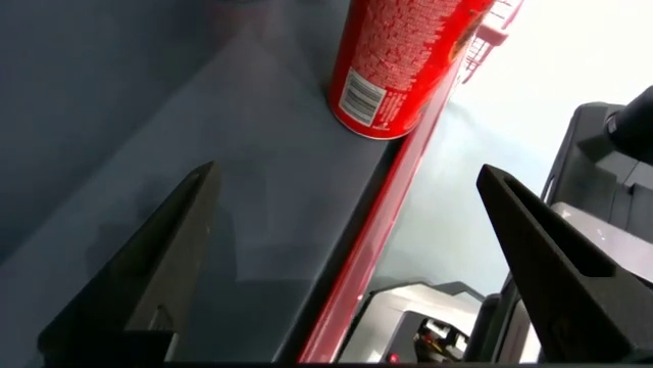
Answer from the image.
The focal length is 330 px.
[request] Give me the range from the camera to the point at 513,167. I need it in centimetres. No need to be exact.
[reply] roughly 135 centimetres
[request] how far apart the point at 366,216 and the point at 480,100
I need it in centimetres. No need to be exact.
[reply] roughly 159 centimetres
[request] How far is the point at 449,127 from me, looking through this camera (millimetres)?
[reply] roughly 1493 millimetres
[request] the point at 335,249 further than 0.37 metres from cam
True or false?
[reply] false
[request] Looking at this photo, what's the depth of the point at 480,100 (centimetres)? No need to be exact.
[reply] roughly 155 centimetres
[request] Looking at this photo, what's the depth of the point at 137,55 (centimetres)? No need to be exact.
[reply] roughly 22 centimetres
